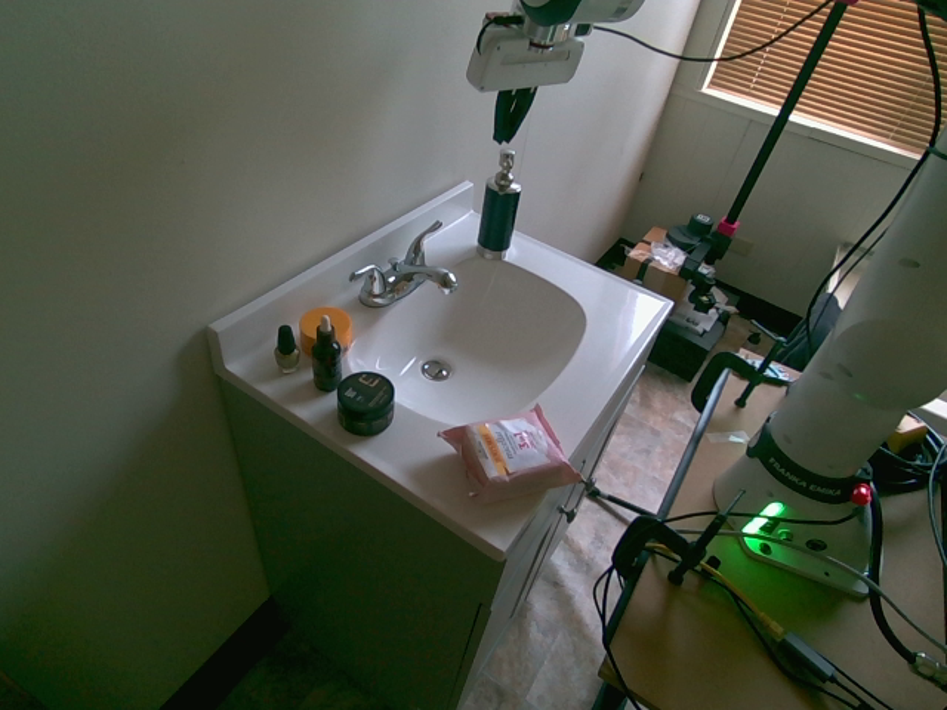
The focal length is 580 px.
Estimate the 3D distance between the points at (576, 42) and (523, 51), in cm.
9.5
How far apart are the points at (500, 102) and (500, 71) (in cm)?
7.0
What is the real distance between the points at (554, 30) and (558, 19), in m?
0.137
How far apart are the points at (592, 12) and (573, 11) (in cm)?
3.8
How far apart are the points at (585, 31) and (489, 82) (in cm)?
16.7
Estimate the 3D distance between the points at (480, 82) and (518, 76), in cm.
7.2
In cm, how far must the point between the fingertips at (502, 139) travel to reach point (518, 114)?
4.8
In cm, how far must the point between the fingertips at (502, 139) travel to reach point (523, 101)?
7.0
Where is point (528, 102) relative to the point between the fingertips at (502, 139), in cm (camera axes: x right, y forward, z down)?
4.0, -4.1, -4.3
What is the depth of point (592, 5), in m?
0.683
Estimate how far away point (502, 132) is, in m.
0.933
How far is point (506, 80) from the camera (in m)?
0.848
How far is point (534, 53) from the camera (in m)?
0.849
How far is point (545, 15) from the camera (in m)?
0.676
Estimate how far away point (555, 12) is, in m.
0.668
